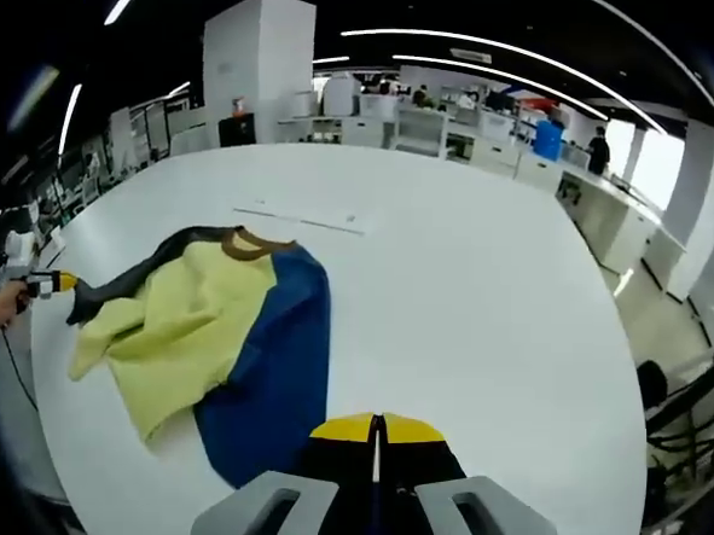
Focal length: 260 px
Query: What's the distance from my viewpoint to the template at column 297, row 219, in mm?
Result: From the lens, the template at column 297, row 219 is about 406 mm away.
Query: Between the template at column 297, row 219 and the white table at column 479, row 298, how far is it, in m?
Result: The segment joining the white table at column 479, row 298 and the template at column 297, row 219 has a length of 0.296 m.
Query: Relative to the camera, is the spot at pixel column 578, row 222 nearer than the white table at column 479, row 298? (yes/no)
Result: no
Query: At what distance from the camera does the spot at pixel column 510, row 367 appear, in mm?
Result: In this image, the depth of the spot at pixel column 510, row 367 is roughly 194 mm.
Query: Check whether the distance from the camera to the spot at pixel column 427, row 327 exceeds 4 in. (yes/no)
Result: yes
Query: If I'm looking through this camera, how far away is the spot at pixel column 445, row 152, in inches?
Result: The spot at pixel column 445, row 152 sits 74.0 in from the camera.
